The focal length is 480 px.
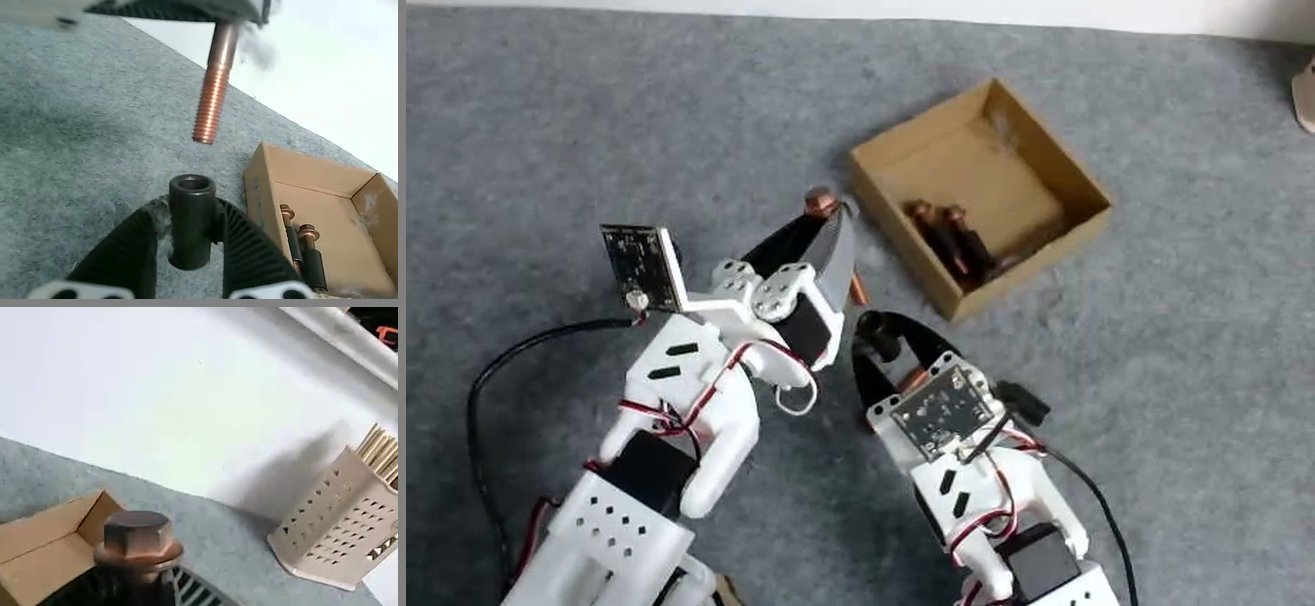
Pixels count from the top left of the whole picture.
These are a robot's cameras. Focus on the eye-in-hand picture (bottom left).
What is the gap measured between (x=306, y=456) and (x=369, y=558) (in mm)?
155

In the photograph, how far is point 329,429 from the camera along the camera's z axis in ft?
2.163

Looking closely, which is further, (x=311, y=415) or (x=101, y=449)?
(x=311, y=415)

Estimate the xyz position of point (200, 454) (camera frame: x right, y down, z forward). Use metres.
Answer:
(0.001, -0.002, 0.596)

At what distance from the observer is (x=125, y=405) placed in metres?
0.511

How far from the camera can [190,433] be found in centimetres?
57.0

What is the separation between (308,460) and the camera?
679mm

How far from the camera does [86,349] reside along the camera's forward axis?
45.7 centimetres

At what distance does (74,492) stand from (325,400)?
1.094 feet

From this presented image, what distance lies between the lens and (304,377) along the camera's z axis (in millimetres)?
589

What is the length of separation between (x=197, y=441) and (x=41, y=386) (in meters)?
0.199

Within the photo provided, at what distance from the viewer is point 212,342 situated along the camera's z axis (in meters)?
0.510

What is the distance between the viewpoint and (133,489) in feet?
1.814

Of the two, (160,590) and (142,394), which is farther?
(142,394)

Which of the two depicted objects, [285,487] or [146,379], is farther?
[285,487]

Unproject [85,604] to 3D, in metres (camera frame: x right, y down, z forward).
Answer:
(-0.026, 0.033, 0.106)

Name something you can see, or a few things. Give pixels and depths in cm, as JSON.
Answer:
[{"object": "white wall", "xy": [28, 334], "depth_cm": 42.5}, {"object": "bolt", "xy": [136, 544], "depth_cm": 11.3}, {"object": "perforated cream holder", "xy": [355, 519], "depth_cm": 58.7}]

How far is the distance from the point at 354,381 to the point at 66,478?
14.54 inches
